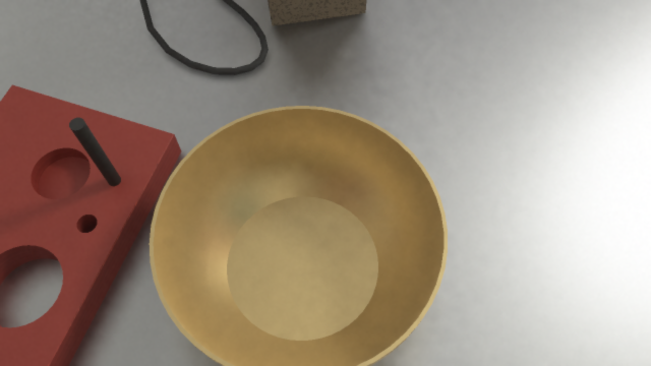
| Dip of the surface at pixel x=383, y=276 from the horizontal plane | 40° |
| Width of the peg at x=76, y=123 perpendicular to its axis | 0.7 cm |
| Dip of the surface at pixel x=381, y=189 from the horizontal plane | 53° |
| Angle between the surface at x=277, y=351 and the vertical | 46° |
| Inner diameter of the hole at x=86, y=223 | 1.0 cm |
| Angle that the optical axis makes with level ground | 63° |
